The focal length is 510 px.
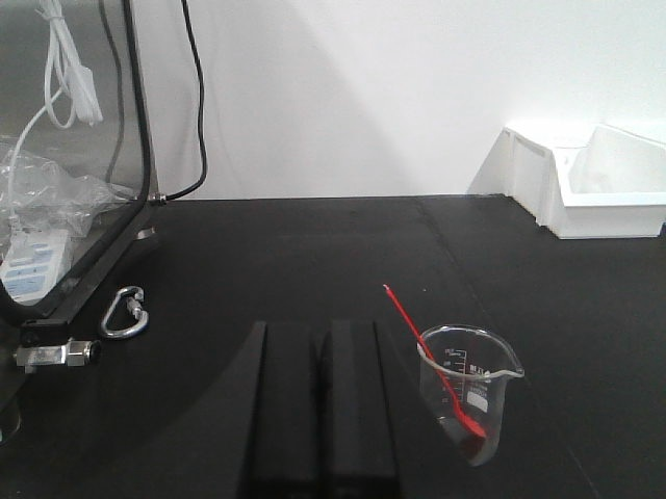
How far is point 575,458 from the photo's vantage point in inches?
13.15

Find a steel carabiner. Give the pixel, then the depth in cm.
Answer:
(126, 312), 51.0 cm

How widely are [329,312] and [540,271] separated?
10.05 inches

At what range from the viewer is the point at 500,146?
83.5cm

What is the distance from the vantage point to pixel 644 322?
483 millimetres

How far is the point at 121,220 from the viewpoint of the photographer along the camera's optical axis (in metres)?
0.580

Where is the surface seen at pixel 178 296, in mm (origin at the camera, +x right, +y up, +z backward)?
(-153, -74, -543)

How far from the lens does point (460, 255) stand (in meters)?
0.628

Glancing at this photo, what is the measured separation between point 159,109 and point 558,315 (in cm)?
63.1

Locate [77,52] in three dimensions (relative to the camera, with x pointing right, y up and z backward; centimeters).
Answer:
(-25.8, 18.4, -54.1)

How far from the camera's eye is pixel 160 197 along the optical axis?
69.2 cm

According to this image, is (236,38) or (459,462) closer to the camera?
(459,462)

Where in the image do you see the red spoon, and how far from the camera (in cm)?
(427,348), 34.8 cm

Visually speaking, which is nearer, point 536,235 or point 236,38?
point 536,235

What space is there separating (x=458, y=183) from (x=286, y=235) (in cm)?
32.9

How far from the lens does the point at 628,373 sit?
414 millimetres

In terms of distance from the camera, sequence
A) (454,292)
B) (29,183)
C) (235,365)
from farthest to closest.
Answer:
(454,292) → (29,183) → (235,365)

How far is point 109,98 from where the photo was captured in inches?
23.86

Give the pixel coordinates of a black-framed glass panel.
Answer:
(139,155)

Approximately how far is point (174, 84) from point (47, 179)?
0.334 meters

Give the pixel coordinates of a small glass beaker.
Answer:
[481, 411]
